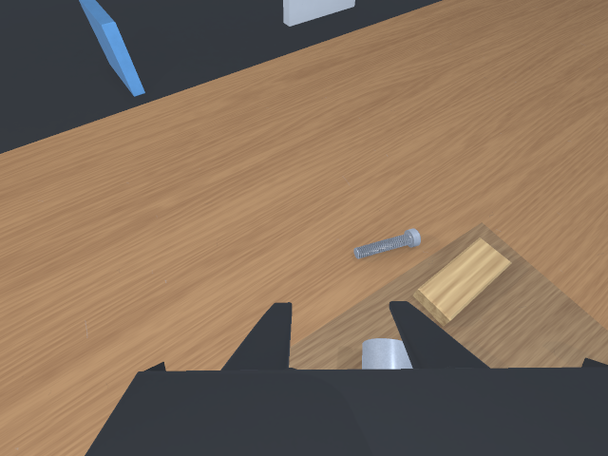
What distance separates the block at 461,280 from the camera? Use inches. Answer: Around 7.5 in.
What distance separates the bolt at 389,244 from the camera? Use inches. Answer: Around 8.2 in.
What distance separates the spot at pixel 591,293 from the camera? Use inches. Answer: Around 8.0 in.
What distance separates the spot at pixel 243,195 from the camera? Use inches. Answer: Around 9.5 in.
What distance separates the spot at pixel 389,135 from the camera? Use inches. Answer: Around 11.3 in.
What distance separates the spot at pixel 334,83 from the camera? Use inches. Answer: Around 13.1 in.
